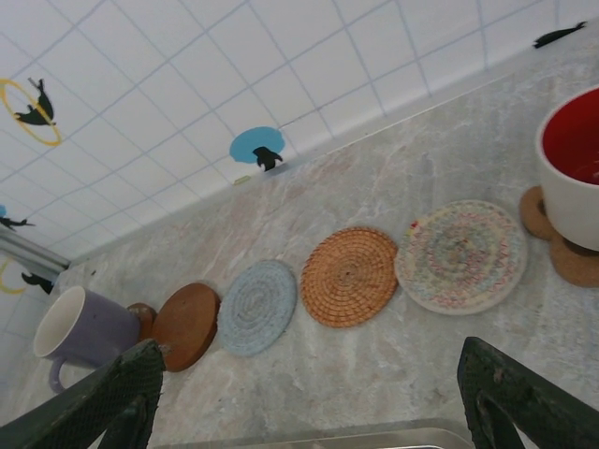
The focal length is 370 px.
Judged from the camera's view, is the sentence 'the white cup is not on the gripper's left' true or false?
=> True
From the camera's view, which way would the white cup have to be slid to move it away from the gripper, left or right?
=> Right
